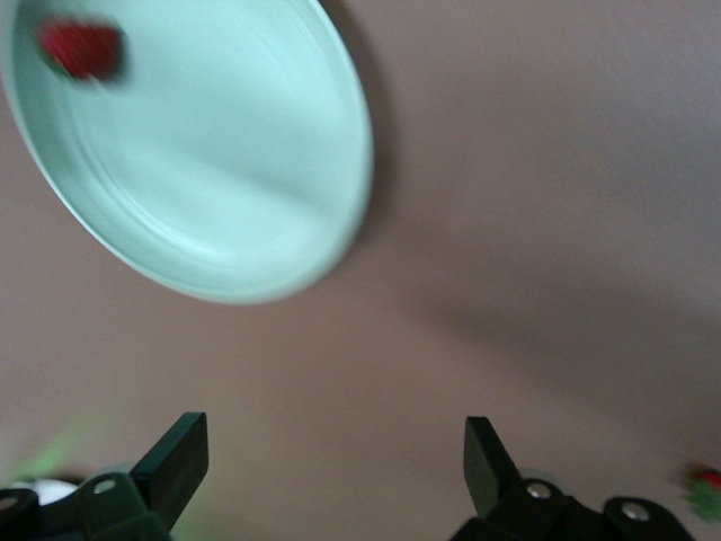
Work out how far the gripper fingertips are from the mint-green plate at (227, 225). (in centimetres) Roughly is fine. Format: JSON
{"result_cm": 16}

